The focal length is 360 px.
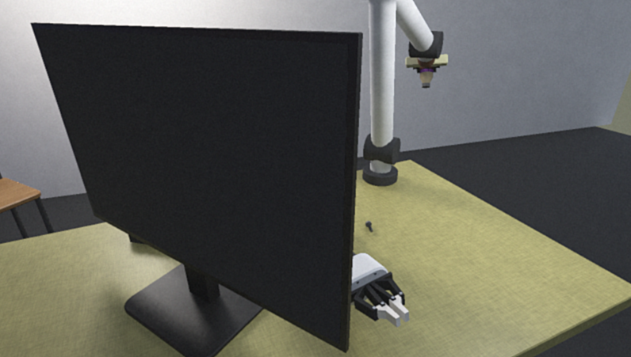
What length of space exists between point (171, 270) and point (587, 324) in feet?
2.52

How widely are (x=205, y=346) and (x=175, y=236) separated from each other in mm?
180

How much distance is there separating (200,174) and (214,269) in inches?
6.52

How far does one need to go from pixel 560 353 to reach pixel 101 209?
71.42 inches

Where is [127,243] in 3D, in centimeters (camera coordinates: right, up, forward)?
(-43.0, -14.9, 81.5)

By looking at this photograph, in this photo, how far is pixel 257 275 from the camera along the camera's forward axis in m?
0.50

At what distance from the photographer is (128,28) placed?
17.82 inches

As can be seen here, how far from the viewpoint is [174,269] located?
71.7 cm

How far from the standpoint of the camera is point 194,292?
0.65 meters

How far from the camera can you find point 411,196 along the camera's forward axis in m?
1.00

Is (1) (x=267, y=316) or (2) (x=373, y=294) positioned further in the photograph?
(1) (x=267, y=316)

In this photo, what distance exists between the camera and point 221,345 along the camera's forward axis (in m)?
0.56

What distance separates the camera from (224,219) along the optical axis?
49.1 centimetres

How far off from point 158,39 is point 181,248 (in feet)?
1.08

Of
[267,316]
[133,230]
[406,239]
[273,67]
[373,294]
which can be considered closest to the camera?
[273,67]

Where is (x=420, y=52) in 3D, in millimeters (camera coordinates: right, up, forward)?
(325, 389, 1109)

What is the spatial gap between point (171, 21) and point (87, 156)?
7.464 ft

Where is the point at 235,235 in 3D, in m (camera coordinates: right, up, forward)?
(-0.110, -0.079, 0.492)

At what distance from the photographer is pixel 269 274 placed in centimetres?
48.0

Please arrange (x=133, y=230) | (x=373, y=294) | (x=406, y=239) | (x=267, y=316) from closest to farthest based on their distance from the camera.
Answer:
(x=373, y=294), (x=267, y=316), (x=133, y=230), (x=406, y=239)

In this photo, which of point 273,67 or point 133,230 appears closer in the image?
point 273,67

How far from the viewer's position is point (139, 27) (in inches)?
17.31
